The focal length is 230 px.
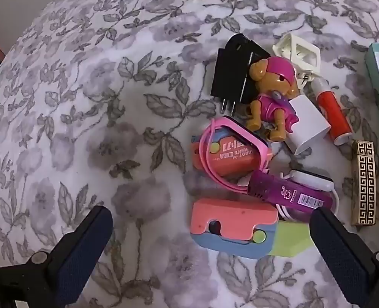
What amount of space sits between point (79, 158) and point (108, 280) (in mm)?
145

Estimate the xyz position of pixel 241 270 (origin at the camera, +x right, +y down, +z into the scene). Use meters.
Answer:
(0.042, 0.100, 0.178)

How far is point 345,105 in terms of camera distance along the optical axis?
0.672ft

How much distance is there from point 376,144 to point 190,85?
216mm

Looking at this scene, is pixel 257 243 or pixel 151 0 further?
pixel 151 0

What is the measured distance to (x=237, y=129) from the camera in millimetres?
179

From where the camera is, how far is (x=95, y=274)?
206 mm

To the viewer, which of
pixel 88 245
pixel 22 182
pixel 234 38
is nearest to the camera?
pixel 88 245

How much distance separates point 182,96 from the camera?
258 millimetres

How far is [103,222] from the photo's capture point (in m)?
0.099

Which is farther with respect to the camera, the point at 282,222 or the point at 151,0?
the point at 151,0

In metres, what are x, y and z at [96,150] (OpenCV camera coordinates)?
(-0.110, -0.003, 0.261)

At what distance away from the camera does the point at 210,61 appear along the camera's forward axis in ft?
0.876

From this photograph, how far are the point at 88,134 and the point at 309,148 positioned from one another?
0.829 feet

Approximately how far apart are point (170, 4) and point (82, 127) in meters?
0.251

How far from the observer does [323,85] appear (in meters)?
0.201

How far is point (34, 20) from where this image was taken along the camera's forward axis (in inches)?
20.71

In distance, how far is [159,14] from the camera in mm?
334

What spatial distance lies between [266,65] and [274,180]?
0.098 metres

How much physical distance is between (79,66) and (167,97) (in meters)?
0.185

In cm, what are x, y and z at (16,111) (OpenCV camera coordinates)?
(-33.3, -7.3, 35.0)

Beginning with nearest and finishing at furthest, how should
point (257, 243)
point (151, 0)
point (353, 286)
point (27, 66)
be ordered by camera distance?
point (353, 286) → point (257, 243) → point (151, 0) → point (27, 66)

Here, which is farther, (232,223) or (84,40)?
(84,40)
